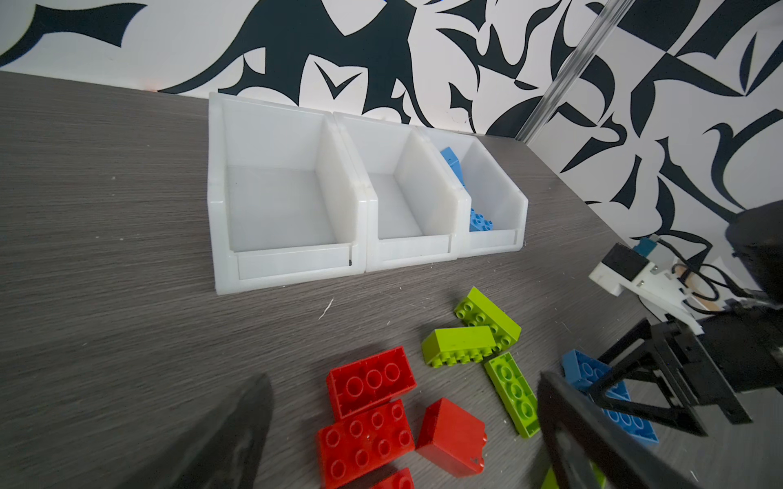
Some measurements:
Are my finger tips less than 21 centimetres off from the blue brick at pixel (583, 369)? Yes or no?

no

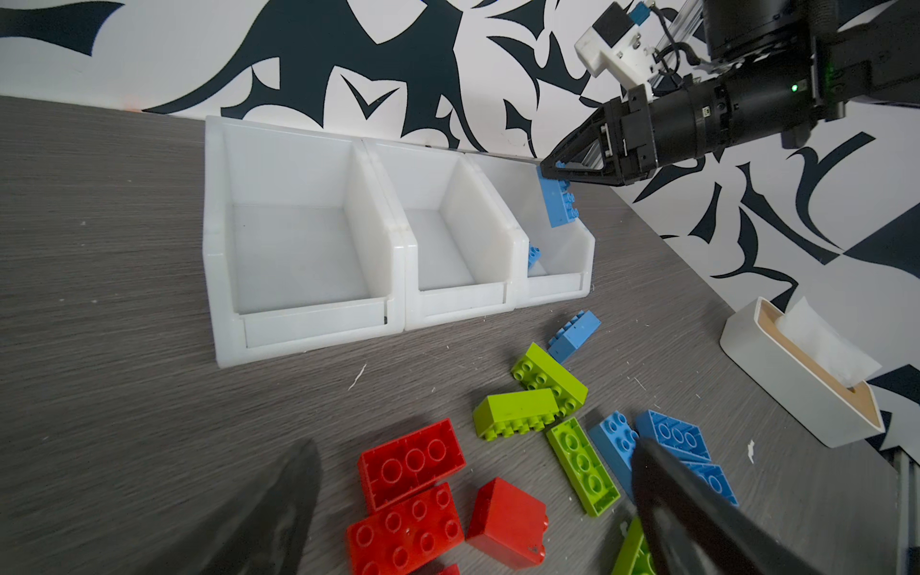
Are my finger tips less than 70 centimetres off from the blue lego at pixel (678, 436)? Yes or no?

yes

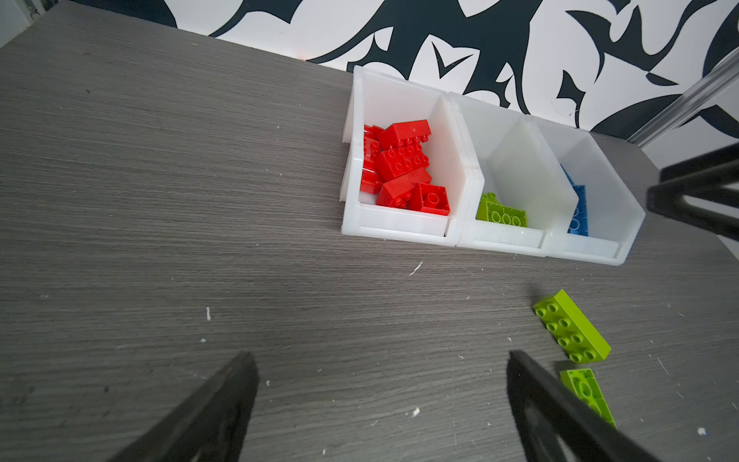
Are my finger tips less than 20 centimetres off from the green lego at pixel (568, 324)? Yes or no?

no

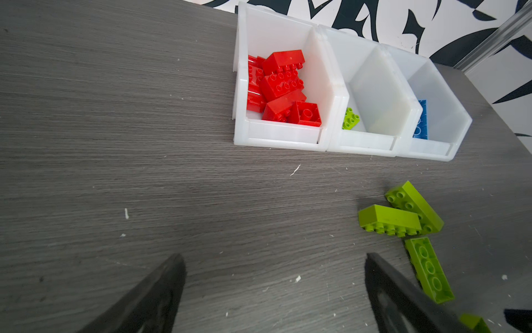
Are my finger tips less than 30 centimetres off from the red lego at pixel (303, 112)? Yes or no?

yes

